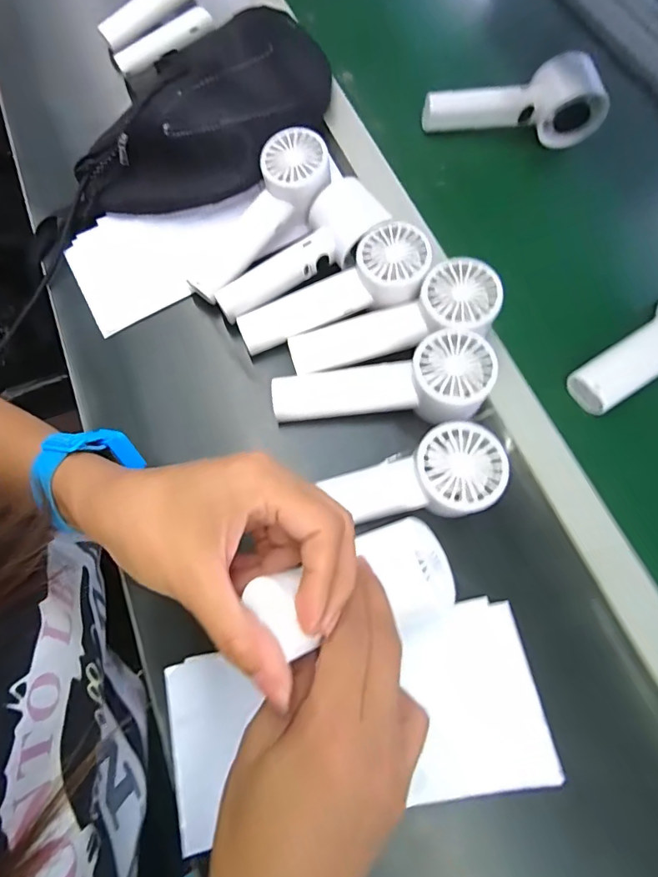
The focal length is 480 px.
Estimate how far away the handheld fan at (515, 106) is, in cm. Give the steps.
Endpoints: (422, 129), (600, 77)
Real size ≈ 17.3 cm
Apparent size = √((600 − 422)² + (129 − 77)²) = 185 px
Depth = focal length × real size ÷ apparent size = 480 × 17.3 ÷ 185 = 44.9 cm
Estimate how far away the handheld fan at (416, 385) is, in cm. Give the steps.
Endpoints: (274, 378), (497, 378)
Real size ≈ 16.3 cm
Apparent size = 497 − 274 = 223 px
Depth = focal length × real size ÷ apparent size = 480 × 16.3 ÷ 223 = 35.1 cm
